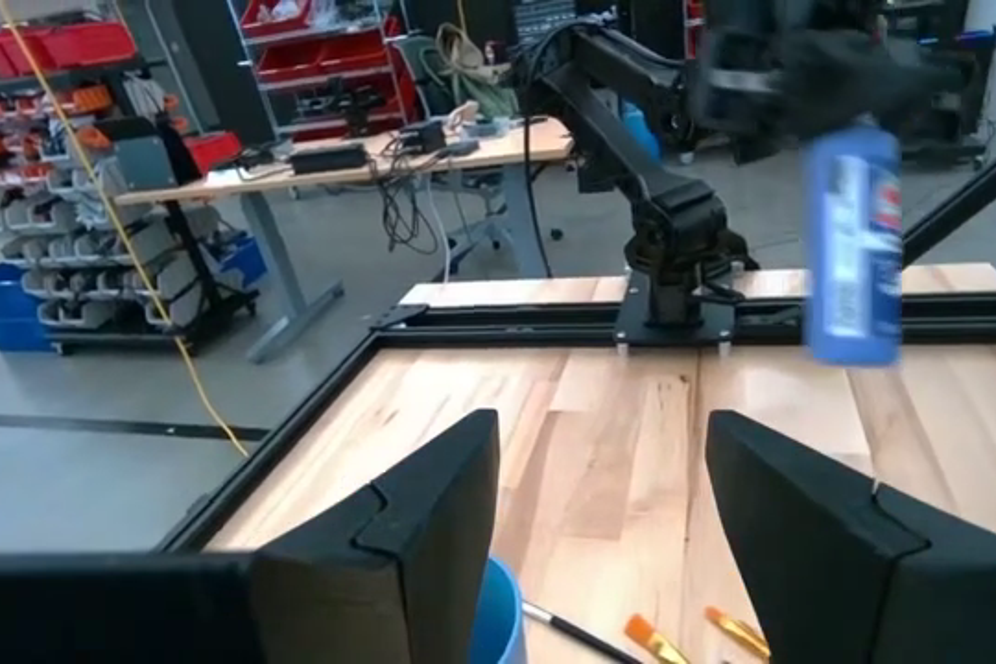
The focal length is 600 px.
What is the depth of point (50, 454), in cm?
217.6
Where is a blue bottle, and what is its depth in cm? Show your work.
Pixel: (853, 242)
Endpoints: (853, 366), (855, 126)
Apparent size = sqrt((855 - 853)^2 + (366 - 126)^2) = 240 px
True size ≈ 13.8 cm
Distance = focal length * true size / apparent size = 600 * 13.8 / 240 = 34.5 cm
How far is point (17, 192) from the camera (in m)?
2.51
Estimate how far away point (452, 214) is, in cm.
335.7
